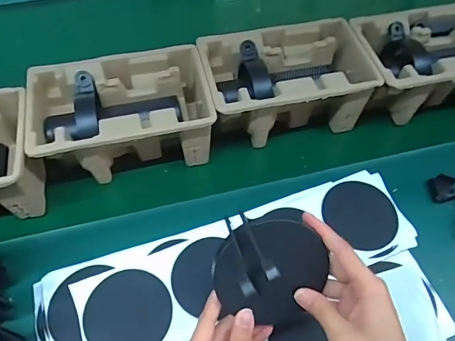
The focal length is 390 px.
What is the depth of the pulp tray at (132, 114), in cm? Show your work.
Edge pixels: (24, 140), (215, 111)
Actual size: about 26.3 cm
Size in the image = sqrt((215 - 24)^2 + (140 - 111)^2) = 193 px
Distance from the camera = focal length * actual size / size in the image = 390 * 26.3 / 193 = 53.1 cm
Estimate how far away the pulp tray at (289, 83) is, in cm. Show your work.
Edge pixels: (211, 95), (375, 65)
Actual size: about 24.1 cm
Size in the image = sqrt((375 - 211)^2 + (95 - 65)^2) = 167 px
Distance from the camera = focal length * actual size / size in the image = 390 * 24.1 / 167 = 56.3 cm
